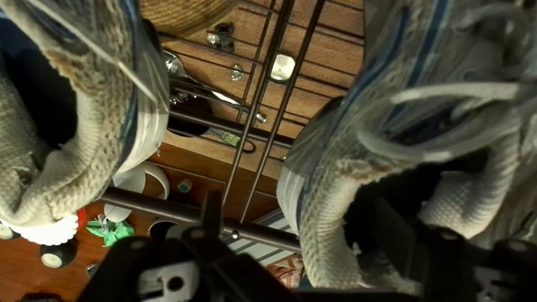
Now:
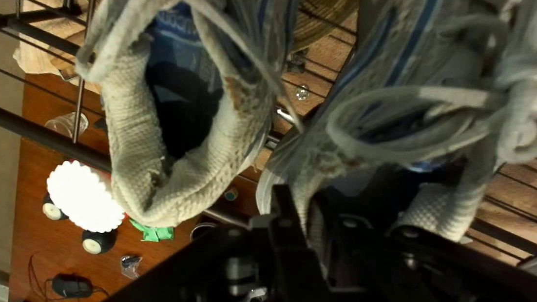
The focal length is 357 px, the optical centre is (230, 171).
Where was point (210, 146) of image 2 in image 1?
[79, 133]
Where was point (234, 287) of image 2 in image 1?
moved
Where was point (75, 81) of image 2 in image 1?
hidden
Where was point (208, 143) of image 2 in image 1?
[78, 130]
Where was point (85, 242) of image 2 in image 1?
[44, 257]
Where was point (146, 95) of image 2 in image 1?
[3, 87]
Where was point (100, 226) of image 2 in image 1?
[55, 238]
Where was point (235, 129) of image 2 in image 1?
[93, 109]
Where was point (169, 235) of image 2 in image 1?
[129, 236]
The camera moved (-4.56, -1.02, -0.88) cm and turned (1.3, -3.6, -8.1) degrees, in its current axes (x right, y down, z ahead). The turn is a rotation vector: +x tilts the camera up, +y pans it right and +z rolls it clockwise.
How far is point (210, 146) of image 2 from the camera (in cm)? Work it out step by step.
Match in image 1: (79, 133)
Lens distortion: small
Without the rotation = (79, 133) rotated by (-1.3, 3.6, 8.1) degrees = (111, 123)
Disparity in x = 111 − 210 = -99 px
Pixels from centre = 111 − 230 = -119 px
Depth = (focal length × move right − pixels from centre × move ahead) / disparity = (357 × (-4.56) − (-119) × (-0.88)) / (-99) = (-1627.92 − 104.72) / (-99) = -1732.64 / (-99) = 17.5 cm
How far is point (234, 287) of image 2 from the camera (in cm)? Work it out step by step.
Match in image 1: it moved, so can't triangulate
Estimated depth ≈ 12.3 cm
